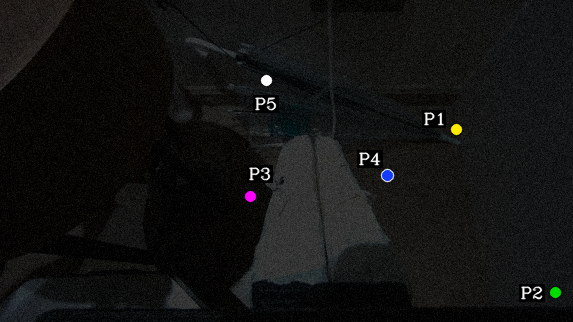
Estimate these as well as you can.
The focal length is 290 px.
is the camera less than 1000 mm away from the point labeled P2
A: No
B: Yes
B
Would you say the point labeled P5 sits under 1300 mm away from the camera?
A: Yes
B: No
A
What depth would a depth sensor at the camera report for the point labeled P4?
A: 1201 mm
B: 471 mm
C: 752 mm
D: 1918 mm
C
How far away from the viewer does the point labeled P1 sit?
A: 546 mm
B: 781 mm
B
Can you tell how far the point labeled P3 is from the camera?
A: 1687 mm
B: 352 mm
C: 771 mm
C
